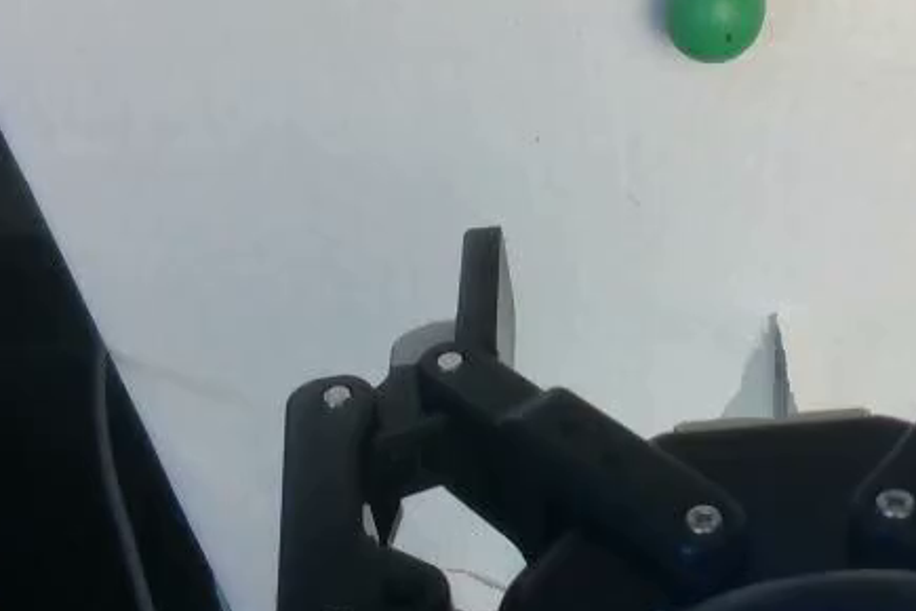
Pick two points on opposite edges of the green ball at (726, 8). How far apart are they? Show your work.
Physical size ≈ 4.1 cm
Edges: (666, 8), (765, 8)
Size in the image = 765 - 666 = 99 px
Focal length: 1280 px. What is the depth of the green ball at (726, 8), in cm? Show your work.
Depth = focal length · physical size / size in the image = 1280 · 4.1 / 99 = 53.0 cm
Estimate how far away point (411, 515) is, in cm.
83.3
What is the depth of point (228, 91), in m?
0.606
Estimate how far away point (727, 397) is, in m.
0.747
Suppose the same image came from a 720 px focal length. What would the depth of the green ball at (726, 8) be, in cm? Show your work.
Depth = focal length · physical size / size in the image = 720 · 4.1 / 99 = 29.8 cm
